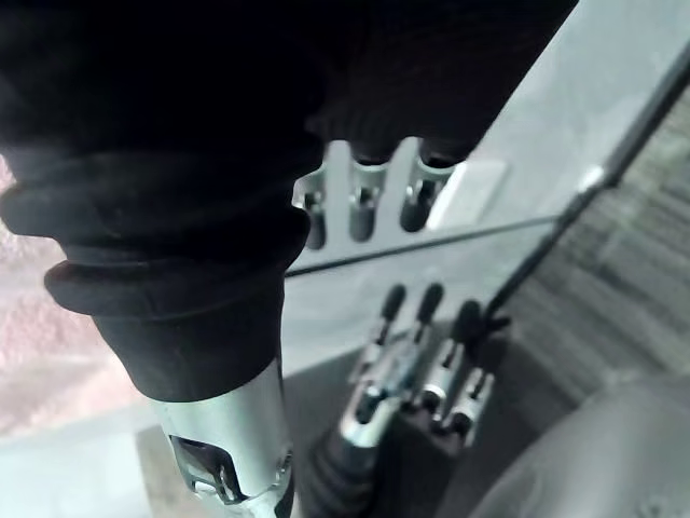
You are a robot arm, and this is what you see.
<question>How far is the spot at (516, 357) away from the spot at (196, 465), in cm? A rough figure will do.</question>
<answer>85</answer>
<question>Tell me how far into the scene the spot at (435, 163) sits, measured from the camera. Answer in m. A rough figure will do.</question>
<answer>0.12</answer>
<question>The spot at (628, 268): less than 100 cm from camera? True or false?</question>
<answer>true</answer>
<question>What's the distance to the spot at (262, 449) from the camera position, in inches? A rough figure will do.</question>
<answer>3</answer>
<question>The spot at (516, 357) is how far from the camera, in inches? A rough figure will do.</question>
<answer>30</answer>
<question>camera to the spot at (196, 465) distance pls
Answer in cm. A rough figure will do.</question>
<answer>8</answer>
